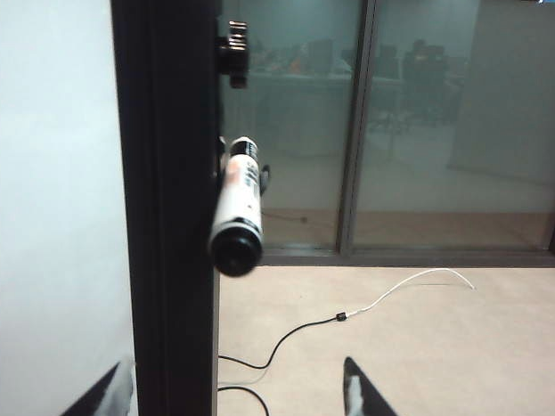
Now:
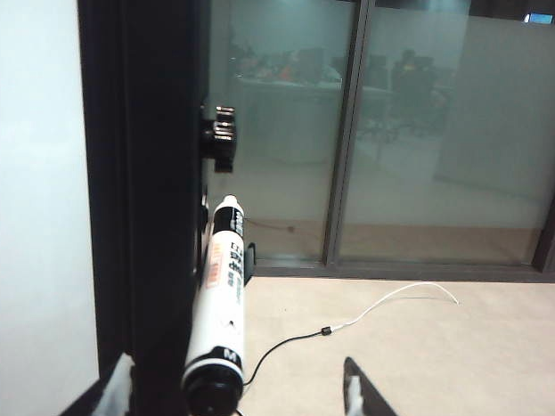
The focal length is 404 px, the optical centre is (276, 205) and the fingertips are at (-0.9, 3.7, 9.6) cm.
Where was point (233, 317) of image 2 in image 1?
[251, 204]
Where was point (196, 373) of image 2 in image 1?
[221, 234]
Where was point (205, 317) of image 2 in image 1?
[227, 202]
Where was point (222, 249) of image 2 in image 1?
[239, 165]
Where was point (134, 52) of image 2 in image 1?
out of view
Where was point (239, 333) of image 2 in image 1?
[256, 214]
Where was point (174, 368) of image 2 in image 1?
[200, 267]
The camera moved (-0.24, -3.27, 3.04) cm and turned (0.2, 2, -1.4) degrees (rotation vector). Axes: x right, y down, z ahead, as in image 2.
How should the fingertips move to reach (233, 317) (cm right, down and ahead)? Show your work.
Match in image 1: (251, 204)
Lens distortion: small
With the camera's turn undone = (251, 204) rotated by (-0.2, -2, 1.4) degrees = (237, 205)
Disparity in y = 205 - 317 = -112 px
Pixels from centre = 205 - 205 = 0 px
Depth = (focal length * move down - pixels from centre * move ahead) / disparity = (404 * (-3.27) - 0 * 3.04) / (-112) = (-1321.08 - 0) / (-112) = -1321.08 / (-112) = 11.8 cm
Right of the camera = (x - centre x) * depth / focal length = (233 - 276) * 11.8 / 404 = -1.3 cm
Down from the camera = (y - centre y) * depth / focal length = (317 - 205) * 11.8 / 404 = 3.3 cm
Offset = (right, down, depth) - fingertips = (-1.3, 3.3, 11.8) - (-0.9, 3.7, 9.6) = (-0.4, -0.4, 2.2) cm
Between the fingers? no
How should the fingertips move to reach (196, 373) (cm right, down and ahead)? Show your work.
Match in image 1: (221, 234)
Lens distortion: small
With the camera's turn undone = (221, 234) rotated by (-0.2, -2, 1.4) degrees = (206, 234)
Disparity in y = 234 - 373 = -139 px
Pixels from centre = 234 - 205 = 29 px
Depth = (focal length * move down - pixels from centre * move ahead) / disparity = (404 * (-3.27) - 29 * 3.04) / (-139) = (-1321.08 - 88.16) / (-139) = -1409.24 / (-139) = 10.1 cm
Right of the camera = (x - centre x) * depth / focal length = (196 - 276) * 10.1 / 404 = -2.0 cm
Down from the camera = (y - centre y) * depth / focal length = (373 - 205) * 10.1 / 404 = 4.2 cm
Offset = (right, down, depth) - fingertips = (-2.0, 4.2, 10.1) - (-0.9, 3.7, 9.6) = (-1.1, 0.5, 0.5) cm
Between the fingers? yes
